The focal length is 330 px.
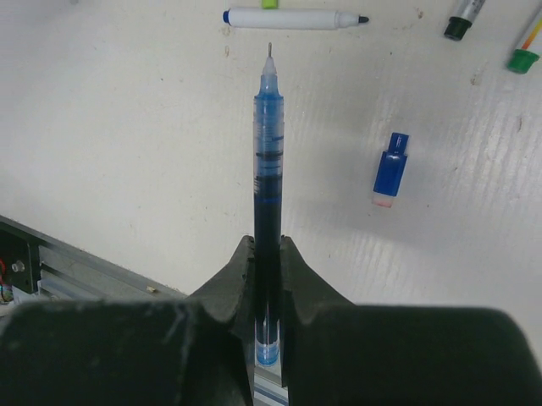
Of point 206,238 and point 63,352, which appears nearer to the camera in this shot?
point 63,352

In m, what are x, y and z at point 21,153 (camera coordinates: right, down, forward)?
(-0.255, -0.053, 0.332)

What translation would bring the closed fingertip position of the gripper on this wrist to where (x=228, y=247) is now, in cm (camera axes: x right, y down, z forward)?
(-3.1, 1.4, 9.7)

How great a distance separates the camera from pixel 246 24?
0.198 metres

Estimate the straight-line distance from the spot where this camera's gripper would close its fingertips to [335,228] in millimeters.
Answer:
72

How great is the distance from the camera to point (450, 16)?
16.0 cm

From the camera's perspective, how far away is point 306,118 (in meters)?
0.201

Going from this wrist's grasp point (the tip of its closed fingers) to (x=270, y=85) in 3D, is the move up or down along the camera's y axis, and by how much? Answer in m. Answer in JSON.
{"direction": "up", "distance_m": 0.053}

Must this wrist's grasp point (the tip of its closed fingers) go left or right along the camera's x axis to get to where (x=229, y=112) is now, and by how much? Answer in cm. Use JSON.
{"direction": "left", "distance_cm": 2.7}

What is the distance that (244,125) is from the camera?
0.721 feet

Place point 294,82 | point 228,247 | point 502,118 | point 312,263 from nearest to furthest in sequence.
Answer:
point 502,118
point 294,82
point 312,263
point 228,247

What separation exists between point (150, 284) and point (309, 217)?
16.5 cm

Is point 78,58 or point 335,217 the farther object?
point 78,58

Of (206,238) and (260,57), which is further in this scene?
(206,238)

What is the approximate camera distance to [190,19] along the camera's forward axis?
0.721 feet

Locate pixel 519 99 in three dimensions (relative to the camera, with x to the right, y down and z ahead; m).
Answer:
(0.118, -0.051, 0.156)

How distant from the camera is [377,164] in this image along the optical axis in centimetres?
18.9

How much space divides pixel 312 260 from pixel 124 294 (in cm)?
19.6

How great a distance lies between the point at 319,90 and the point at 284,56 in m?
0.030

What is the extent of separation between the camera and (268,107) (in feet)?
0.322

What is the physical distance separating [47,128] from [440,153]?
331 millimetres

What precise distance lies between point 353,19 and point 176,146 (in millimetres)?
147

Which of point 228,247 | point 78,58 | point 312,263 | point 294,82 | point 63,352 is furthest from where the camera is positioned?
point 78,58

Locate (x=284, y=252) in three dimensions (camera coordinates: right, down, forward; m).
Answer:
(0.004, 0.017, 0.122)

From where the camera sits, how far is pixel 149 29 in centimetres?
23.5

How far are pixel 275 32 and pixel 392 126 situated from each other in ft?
0.296

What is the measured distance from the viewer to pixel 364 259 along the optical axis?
0.204 m
